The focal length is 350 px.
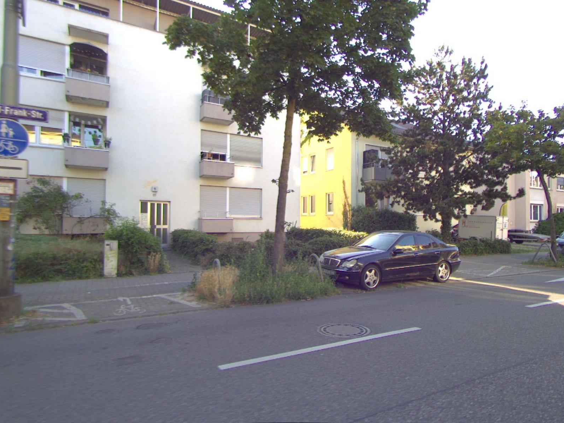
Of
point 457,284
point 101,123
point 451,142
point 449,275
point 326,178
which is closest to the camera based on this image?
point 457,284

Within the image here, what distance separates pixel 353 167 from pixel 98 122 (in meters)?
15.1

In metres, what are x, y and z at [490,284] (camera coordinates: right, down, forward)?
(5.44, 1.82, 8.85)

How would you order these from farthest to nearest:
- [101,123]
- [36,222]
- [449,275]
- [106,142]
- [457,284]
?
[101,123] → [106,142] → [36,222] → [449,275] → [457,284]

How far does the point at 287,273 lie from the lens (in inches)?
314

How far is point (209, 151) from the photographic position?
65.5 ft

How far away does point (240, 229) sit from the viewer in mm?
19403

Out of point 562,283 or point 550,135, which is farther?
point 550,135

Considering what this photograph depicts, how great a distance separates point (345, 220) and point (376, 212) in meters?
2.99

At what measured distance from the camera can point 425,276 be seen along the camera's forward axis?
33.4ft

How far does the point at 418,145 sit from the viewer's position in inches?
860

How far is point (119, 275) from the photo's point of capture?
9514 mm

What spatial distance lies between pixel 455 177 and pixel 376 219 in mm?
4863

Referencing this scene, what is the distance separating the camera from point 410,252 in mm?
9227

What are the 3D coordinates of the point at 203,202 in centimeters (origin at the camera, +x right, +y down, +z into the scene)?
(-414, -48, 1851)

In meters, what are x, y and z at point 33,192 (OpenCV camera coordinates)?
(-9.86, -0.74, 14.18)

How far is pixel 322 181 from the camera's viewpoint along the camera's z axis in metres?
25.8

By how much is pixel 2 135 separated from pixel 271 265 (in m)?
5.44

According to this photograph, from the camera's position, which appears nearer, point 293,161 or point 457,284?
point 457,284

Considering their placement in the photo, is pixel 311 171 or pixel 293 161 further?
pixel 311 171

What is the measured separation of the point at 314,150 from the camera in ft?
87.7

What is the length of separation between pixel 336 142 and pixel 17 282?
1984cm

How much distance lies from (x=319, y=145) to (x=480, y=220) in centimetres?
1207
